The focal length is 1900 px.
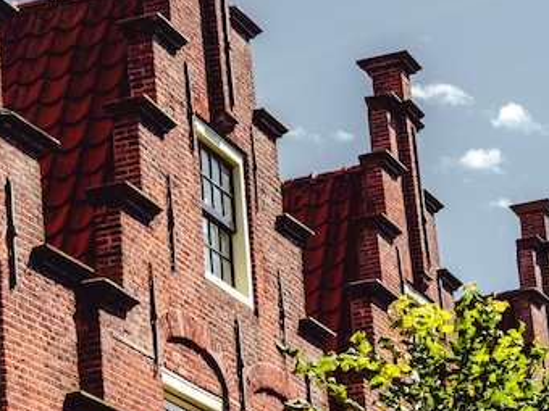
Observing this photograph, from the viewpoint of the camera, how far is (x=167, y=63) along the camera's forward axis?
66.2ft

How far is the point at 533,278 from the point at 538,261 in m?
0.47

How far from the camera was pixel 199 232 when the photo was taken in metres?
19.9

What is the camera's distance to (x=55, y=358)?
53.8ft

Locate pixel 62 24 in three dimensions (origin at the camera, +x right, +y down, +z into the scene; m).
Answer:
(-2.38, -2.03, 21.22)

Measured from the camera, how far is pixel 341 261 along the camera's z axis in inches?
1007

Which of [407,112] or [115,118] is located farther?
[407,112]

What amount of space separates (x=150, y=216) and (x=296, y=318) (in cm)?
366

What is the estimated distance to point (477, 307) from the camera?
17556mm

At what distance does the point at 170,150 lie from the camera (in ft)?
64.8

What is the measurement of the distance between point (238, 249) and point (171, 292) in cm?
232

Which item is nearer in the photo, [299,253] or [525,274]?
[299,253]

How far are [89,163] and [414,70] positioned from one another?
368 inches

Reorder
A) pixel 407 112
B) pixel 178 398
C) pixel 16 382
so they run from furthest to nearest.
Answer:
pixel 407 112
pixel 178 398
pixel 16 382

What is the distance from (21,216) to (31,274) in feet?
1.66

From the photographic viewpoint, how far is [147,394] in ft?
58.6

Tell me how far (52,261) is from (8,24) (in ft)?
19.4

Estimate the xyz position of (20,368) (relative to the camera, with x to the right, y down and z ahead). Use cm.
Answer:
(-211, 135, 1572)

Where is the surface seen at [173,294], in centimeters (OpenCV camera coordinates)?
(-101, 89, 1892)

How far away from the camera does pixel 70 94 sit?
2030 centimetres

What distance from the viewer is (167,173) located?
19.5 metres

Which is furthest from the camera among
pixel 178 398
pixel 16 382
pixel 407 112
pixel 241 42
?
pixel 407 112

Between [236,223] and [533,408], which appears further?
[236,223]
